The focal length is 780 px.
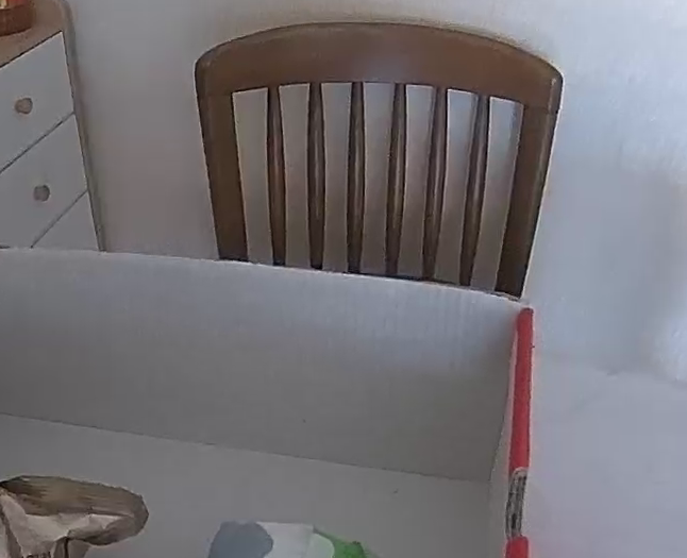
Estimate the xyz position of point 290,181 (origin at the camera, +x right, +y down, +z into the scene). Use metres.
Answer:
(-0.069, -0.132, 1.061)

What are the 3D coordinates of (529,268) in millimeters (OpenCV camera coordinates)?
(270, -21, 1140)

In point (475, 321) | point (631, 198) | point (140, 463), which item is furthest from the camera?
point (631, 198)

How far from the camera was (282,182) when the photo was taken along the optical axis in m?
1.048

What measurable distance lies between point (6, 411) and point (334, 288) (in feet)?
0.671

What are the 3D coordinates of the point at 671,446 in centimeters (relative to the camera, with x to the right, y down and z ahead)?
(18.1, 8.4, 40.1)

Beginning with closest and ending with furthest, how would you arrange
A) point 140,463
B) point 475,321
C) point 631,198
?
1. point 475,321
2. point 140,463
3. point 631,198

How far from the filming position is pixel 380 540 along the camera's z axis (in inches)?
13.56

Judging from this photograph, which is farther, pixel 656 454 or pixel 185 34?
pixel 185 34

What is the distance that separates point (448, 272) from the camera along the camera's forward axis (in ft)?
3.654

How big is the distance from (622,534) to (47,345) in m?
0.296

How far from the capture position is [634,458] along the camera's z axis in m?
0.394

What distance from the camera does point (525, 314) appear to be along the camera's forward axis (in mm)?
313

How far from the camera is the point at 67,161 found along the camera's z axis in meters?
1.122

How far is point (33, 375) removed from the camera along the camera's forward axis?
0.383 meters

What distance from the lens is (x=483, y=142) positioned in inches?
39.83

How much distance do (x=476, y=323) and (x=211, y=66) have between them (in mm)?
694

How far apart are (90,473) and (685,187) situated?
2.992ft

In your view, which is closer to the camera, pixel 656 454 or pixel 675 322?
pixel 656 454

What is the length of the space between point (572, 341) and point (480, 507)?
2.872ft

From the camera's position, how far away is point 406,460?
0.371 metres

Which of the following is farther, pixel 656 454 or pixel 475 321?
pixel 656 454

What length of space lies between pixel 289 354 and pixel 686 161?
0.837 m
